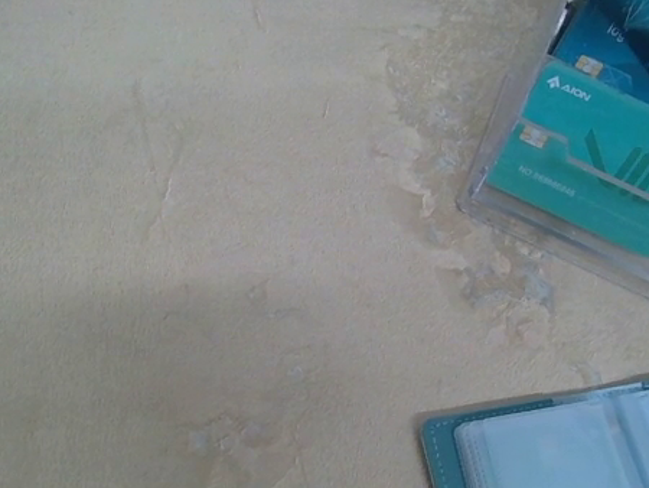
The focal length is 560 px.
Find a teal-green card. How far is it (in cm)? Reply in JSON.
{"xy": [592, 155], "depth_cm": 24.1}
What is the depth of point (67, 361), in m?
0.206
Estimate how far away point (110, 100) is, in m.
0.250
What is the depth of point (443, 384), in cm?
22.8
